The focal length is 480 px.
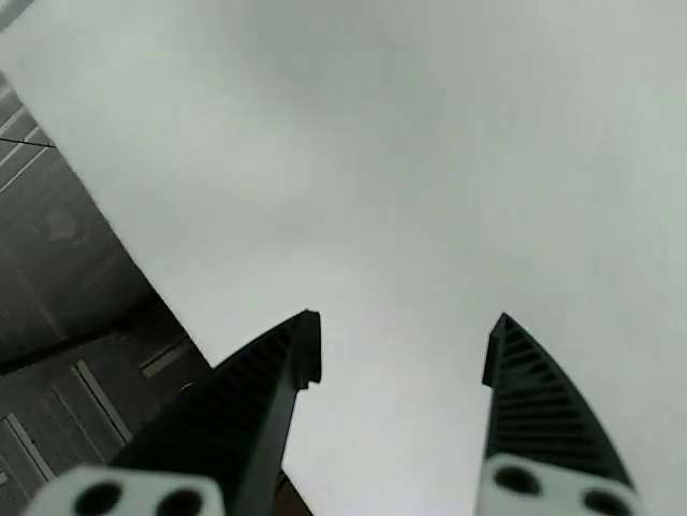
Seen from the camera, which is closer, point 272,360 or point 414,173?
point 272,360

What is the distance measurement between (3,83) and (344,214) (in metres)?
0.177

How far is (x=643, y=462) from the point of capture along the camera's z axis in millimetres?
191

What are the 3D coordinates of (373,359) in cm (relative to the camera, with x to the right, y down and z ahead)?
(1.3, 4.3, 20.7)

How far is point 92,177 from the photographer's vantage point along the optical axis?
22.3cm

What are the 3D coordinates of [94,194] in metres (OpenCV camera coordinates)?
(-0.114, -0.030, 0.224)

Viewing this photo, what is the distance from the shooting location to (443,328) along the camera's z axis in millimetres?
201

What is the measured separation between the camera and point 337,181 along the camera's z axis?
0.668 ft

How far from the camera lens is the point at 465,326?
19.9 centimetres

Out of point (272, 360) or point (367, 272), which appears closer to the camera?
point (272, 360)

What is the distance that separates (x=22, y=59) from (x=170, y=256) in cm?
11.7

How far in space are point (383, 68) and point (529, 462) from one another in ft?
0.531

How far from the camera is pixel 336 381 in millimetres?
211

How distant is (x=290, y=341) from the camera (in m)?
0.120

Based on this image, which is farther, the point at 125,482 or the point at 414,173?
the point at 414,173

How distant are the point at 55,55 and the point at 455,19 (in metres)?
0.179

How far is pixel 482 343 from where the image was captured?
19.9cm

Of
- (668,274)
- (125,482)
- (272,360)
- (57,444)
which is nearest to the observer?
(125,482)

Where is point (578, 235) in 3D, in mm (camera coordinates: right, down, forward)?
(91, -9, 188)

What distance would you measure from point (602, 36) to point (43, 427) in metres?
1.418

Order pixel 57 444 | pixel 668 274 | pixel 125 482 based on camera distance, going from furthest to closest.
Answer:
pixel 57 444 > pixel 668 274 > pixel 125 482

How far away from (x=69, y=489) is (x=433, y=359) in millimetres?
153

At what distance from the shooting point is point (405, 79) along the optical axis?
195 millimetres
